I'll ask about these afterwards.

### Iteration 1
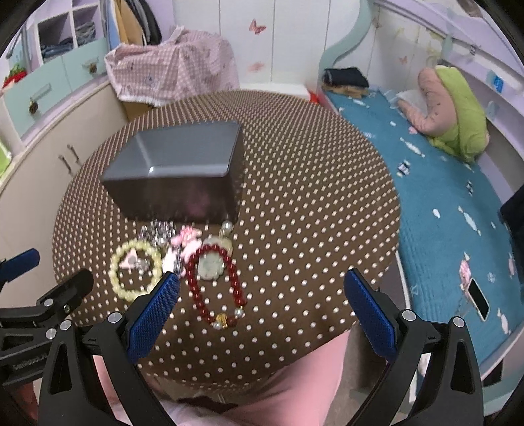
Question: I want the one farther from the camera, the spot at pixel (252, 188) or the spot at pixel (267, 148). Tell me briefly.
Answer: That would be the spot at pixel (267, 148).

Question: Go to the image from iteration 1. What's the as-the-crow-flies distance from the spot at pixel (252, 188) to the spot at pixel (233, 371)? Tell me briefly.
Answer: Looks like 19.3 cm.


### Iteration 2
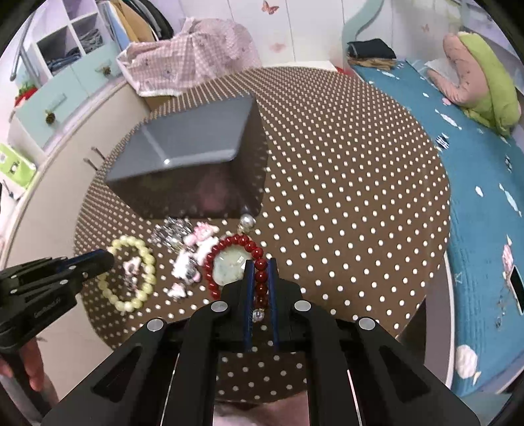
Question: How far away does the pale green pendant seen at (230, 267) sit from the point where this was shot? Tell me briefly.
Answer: The camera is 14.8 cm from the pale green pendant seen at (230, 267).

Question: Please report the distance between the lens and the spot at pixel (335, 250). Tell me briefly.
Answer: Looks like 14.7 cm.

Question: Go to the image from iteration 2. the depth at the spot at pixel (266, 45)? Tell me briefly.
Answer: Somewhere near 118.7 cm.

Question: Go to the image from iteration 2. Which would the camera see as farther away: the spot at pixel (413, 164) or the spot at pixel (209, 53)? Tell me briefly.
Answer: The spot at pixel (209, 53) is the more distant one.

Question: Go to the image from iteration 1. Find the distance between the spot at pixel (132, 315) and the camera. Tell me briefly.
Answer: Its depth is about 6.5 cm.

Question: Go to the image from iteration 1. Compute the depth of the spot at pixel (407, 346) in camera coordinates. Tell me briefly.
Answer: Close to 4.5 cm.

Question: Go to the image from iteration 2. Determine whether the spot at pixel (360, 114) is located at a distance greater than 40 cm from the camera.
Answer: no

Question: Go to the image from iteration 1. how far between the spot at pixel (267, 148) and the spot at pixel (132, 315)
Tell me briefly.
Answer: Best guess: 27.2 cm.

